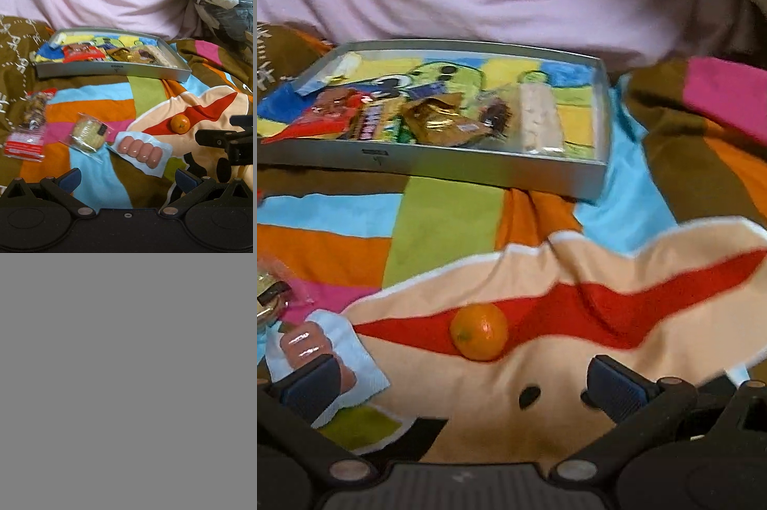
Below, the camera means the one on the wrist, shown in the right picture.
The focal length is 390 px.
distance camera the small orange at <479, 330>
Approx. 0.222 meters.
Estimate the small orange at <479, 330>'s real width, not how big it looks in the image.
Approx. 0.036 meters.
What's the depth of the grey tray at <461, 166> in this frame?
Approx. 0.285 meters.
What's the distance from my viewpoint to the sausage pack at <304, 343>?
Approx. 0.227 meters.
